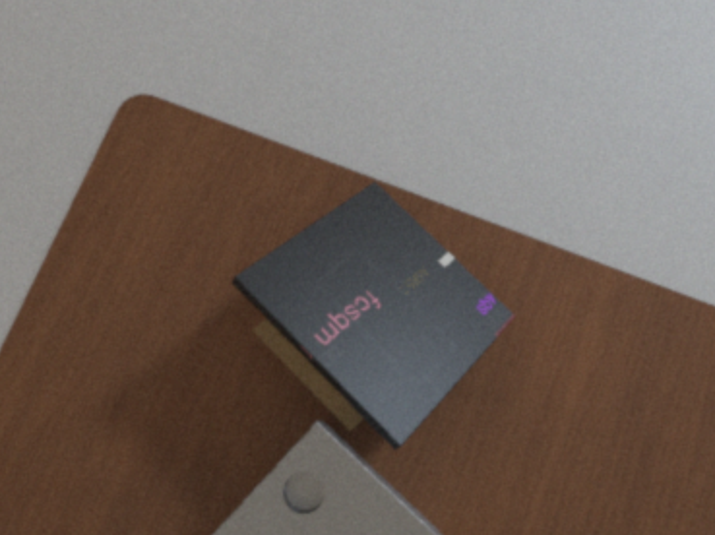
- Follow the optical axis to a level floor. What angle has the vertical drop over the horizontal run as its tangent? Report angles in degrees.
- 76 degrees
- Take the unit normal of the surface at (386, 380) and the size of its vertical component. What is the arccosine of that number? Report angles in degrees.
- 29 degrees
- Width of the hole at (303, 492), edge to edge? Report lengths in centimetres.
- 1.4 cm
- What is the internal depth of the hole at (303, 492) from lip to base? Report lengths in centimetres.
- 1.1 cm
